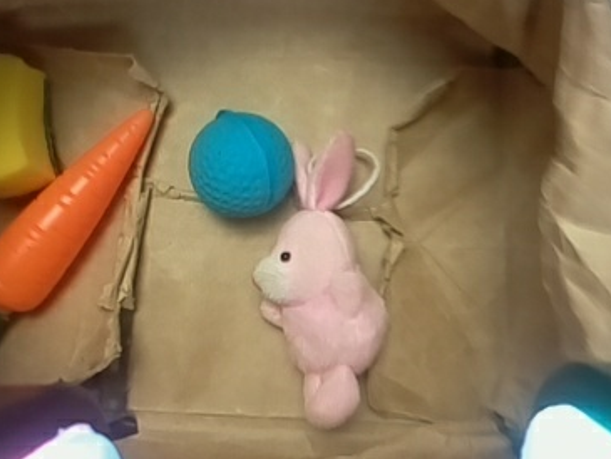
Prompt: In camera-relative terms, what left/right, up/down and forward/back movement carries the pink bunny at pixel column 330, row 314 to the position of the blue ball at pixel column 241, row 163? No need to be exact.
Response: 1 inch left, 2 inches up, 0 inches back

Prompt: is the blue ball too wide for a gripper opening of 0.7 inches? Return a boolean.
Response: True

